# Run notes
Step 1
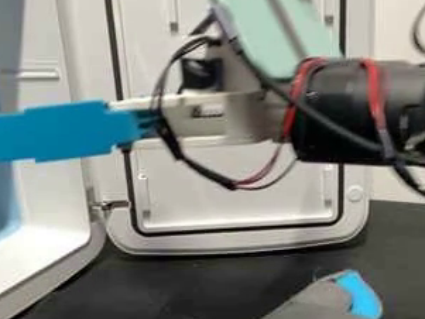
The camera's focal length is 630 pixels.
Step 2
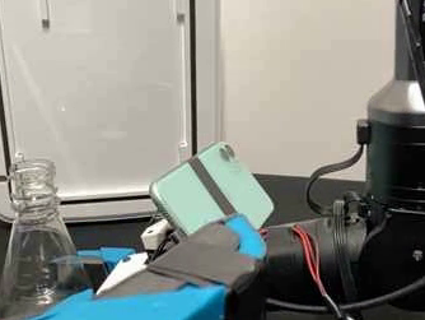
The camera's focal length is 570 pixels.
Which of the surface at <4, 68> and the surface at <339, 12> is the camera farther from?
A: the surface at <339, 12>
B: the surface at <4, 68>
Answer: A: the surface at <339, 12>
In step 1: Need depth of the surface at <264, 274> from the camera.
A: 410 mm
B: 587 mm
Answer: B: 587 mm
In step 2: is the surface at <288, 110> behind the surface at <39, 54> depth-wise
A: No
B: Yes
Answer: B: Yes
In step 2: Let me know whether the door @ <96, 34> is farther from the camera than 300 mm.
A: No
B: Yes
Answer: B: Yes
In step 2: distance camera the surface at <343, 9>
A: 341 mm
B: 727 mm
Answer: B: 727 mm
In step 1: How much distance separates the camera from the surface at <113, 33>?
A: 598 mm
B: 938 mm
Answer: A: 598 mm
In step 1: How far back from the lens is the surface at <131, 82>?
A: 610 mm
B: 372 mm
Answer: A: 610 mm
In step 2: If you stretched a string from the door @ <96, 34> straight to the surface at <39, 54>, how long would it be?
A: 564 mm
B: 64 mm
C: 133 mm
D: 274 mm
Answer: B: 64 mm
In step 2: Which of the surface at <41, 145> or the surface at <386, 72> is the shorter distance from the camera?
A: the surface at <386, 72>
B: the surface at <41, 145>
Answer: B: the surface at <41, 145>
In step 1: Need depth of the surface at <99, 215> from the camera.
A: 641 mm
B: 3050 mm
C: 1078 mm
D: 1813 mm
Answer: A: 641 mm
